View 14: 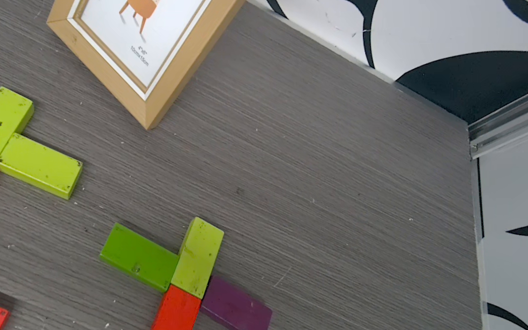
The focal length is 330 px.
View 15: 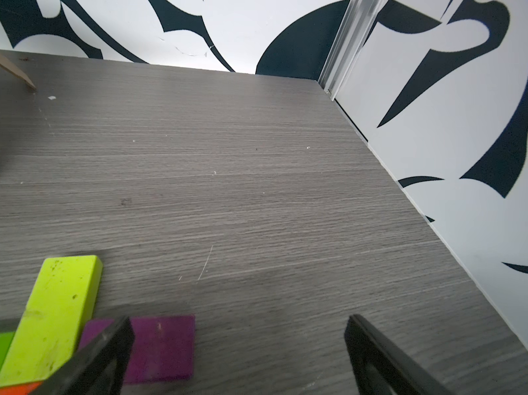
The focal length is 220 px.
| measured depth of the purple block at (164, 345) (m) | 0.117 |
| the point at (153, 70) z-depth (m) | 0.329 |
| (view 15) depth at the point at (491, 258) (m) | 0.254 |
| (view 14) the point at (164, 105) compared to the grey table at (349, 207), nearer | point at (164, 105) |
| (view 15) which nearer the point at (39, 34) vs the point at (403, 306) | point at (403, 306) |
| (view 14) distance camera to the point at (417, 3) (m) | 0.482 |
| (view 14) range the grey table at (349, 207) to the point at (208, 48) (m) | 0.221 |
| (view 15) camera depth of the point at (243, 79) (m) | 0.374 |
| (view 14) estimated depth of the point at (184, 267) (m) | 0.253 |
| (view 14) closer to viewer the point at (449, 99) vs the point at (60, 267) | point at (60, 267) |
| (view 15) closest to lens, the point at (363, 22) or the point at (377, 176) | point at (377, 176) |
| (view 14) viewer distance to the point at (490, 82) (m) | 0.543 |
